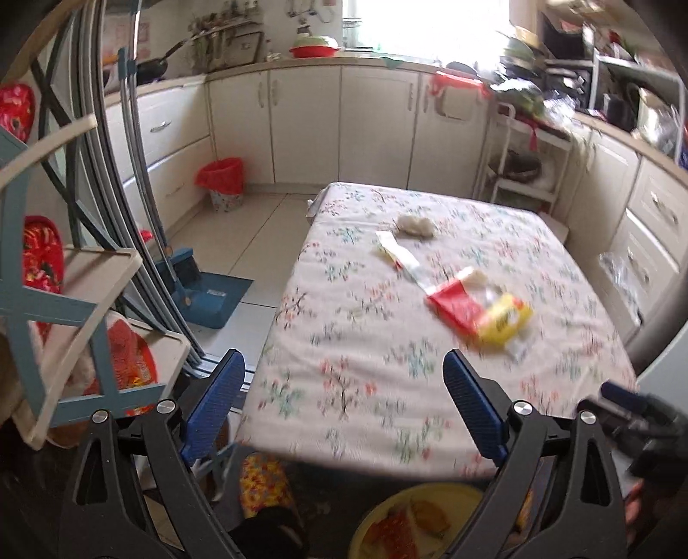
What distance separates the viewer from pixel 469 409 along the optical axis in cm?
8.2

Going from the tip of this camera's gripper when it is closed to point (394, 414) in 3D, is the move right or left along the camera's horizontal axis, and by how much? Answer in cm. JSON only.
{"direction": "right", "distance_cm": 4.3}

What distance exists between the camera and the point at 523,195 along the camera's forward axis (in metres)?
0.97

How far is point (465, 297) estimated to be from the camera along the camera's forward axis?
0.949 feet

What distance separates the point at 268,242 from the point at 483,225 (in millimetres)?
890

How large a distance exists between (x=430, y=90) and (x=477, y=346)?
1.21m

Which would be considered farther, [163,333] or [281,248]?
[281,248]

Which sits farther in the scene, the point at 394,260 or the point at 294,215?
the point at 294,215

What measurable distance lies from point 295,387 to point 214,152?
5.060 ft

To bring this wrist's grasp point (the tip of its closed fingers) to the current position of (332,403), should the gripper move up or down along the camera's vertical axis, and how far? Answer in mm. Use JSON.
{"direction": "down", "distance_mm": 66}

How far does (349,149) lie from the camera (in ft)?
4.06

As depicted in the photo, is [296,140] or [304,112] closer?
[304,112]

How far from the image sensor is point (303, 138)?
1.22 metres

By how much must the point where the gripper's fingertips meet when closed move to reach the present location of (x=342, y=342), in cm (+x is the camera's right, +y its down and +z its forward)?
(0.0, 2.5, 11.8)

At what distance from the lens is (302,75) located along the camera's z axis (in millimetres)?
982

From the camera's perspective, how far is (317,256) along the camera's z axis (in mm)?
346

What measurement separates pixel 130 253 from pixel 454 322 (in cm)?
37.4

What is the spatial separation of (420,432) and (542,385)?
0.15m

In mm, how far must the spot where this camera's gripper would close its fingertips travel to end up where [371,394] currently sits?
102

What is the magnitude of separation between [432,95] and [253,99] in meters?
0.89

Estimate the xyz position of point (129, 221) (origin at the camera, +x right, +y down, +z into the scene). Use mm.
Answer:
(-408, -112, 377)

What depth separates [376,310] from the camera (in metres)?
0.28

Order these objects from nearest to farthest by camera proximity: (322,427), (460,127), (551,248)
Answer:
(322,427) < (551,248) < (460,127)

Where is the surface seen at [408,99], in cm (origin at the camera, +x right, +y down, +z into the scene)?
(30.9, -84.5, 100.5)

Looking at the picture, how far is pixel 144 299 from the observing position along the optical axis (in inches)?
18.04

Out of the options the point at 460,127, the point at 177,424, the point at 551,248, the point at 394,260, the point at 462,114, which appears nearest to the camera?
the point at 177,424

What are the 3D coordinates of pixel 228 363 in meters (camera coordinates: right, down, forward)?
(-0.046, 0.034, 0.097)
